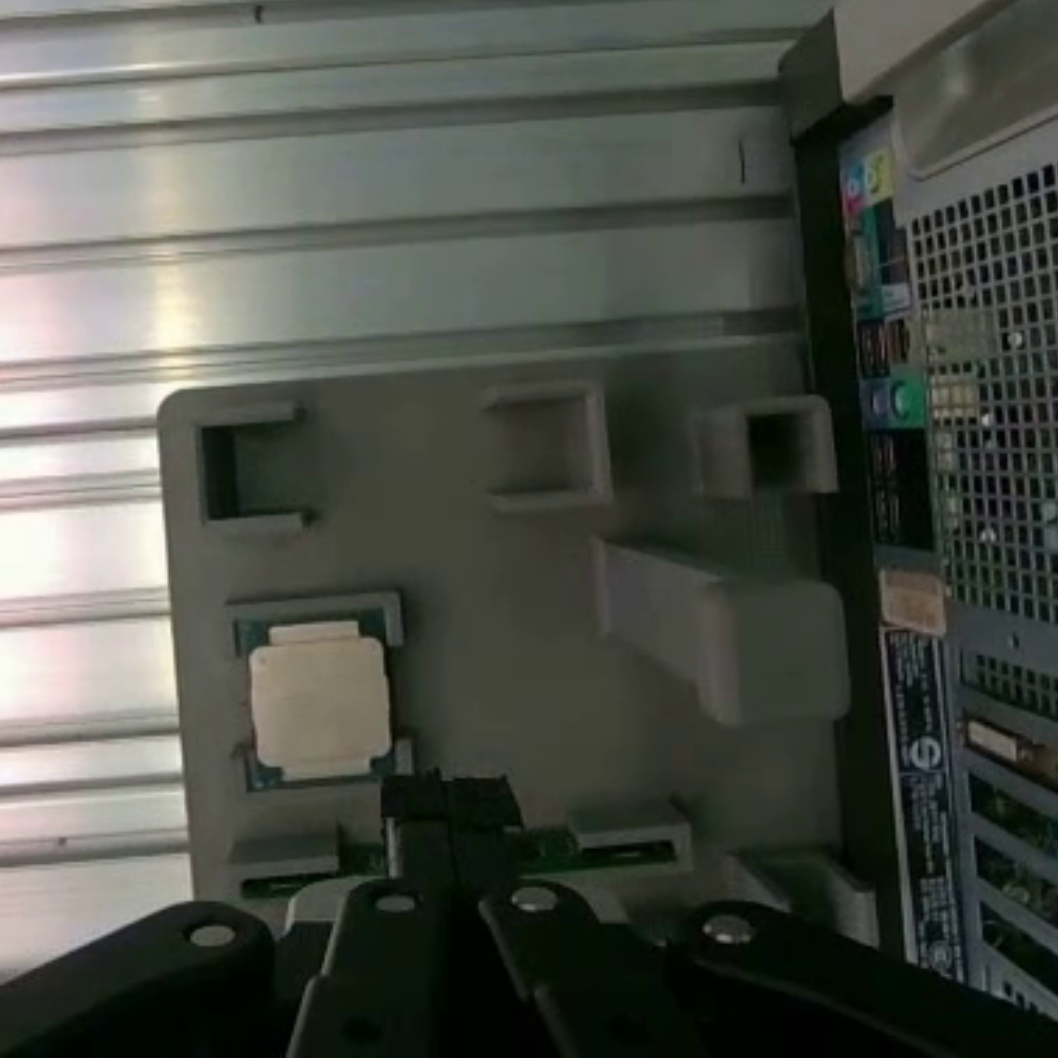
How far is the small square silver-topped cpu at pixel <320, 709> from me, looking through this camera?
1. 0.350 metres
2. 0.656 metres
1.
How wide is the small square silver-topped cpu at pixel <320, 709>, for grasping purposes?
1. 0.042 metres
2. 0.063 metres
1.
